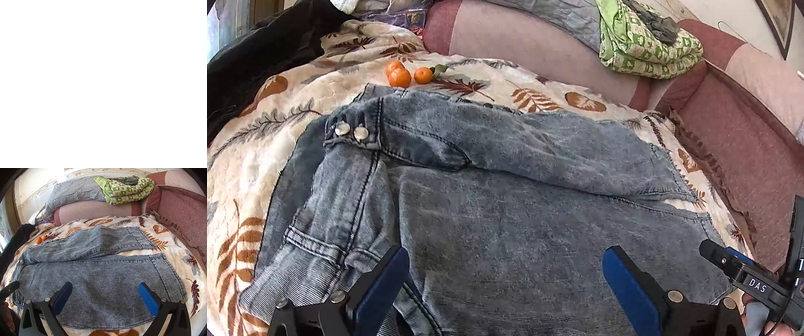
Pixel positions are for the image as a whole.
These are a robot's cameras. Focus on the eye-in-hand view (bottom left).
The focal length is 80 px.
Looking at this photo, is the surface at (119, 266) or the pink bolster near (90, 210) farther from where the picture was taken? The pink bolster near (90, 210)
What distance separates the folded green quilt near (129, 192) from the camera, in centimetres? 39.5 centimetres
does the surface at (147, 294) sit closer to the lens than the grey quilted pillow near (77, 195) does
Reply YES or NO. YES
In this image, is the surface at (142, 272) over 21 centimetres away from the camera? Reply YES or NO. NO
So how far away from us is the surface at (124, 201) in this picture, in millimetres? 458 millimetres
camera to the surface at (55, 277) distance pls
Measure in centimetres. 16.0 centimetres
